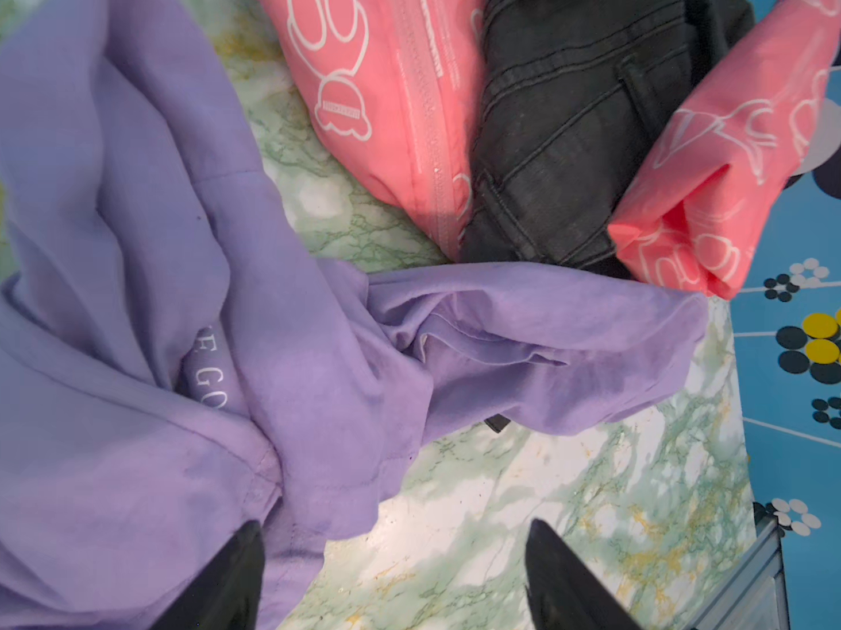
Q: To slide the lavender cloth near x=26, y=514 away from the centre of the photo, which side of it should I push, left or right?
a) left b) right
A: b
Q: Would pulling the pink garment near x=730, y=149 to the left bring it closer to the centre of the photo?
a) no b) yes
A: b
